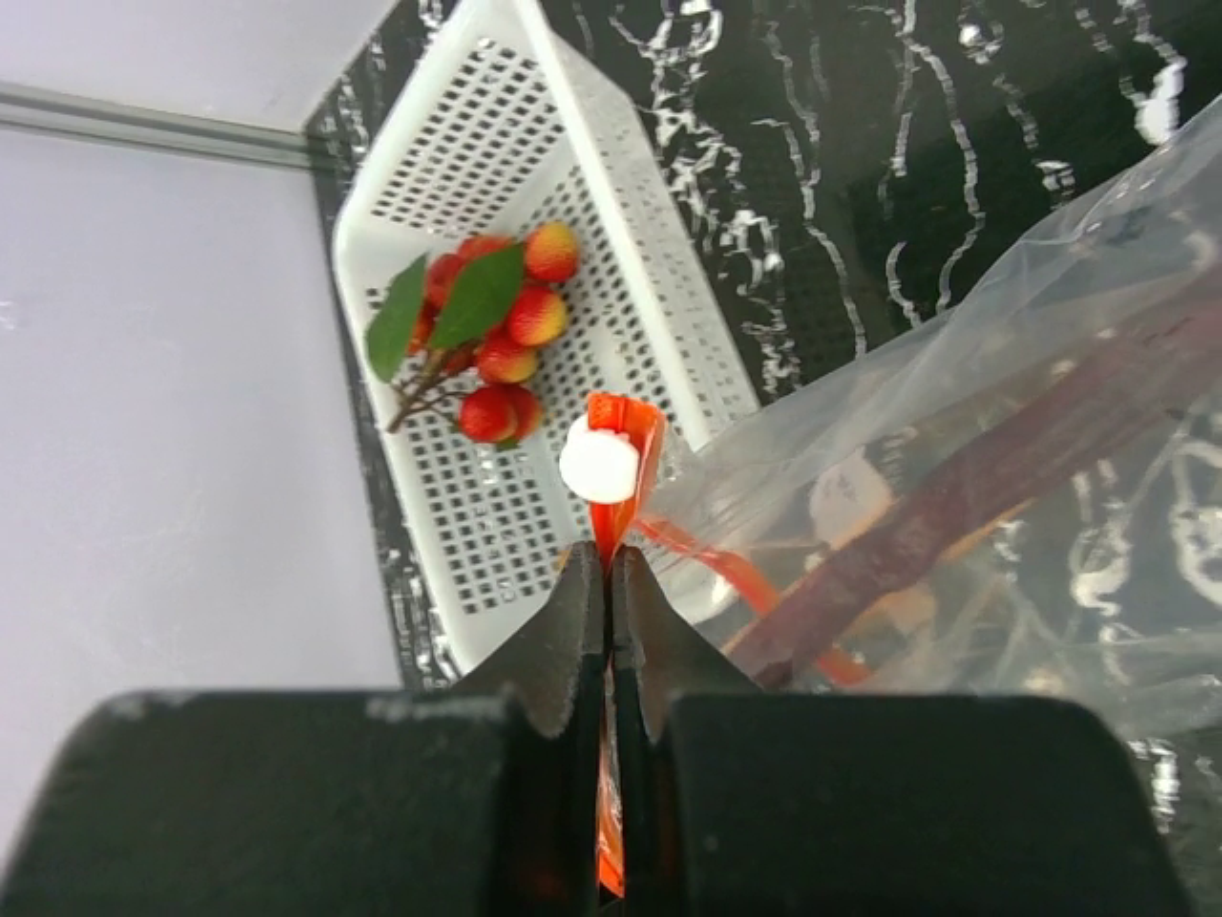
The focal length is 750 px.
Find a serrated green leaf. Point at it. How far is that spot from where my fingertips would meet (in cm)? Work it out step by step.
Where the fingertips would meet: at (609, 564), depth ≈ 14.9 cm
Serrated green leaf: at (388, 335), depth ≈ 44.9 cm
Ahead = object depth − fingertip depth = 44.9 − 14.9 = 30.0 cm
Right of the fingertips ≈ -13.7 cm
Down from the fingertips ≈ -9.8 cm
Straight-line distance = √(ahead² + right² + down²) = √(30.0² + (-13.7)² + (-9.8)²) = 34.4 cm
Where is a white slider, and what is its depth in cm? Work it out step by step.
Position in the image: (600, 463)
Edges: (584, 499), (613, 435)
Size in the image = √((613 − 584)² + (499 − 435)²) = 70 px
Real size ≈ 1.3 cm
Depth = focal length × real size ÷ size in the image = 750 × 1.3 ÷ 70 = 13.9 cm
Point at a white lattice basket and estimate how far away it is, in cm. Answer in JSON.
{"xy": [506, 134], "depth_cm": 47.7}
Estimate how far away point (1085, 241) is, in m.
0.296
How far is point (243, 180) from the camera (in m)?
0.791
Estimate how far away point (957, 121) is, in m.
0.323
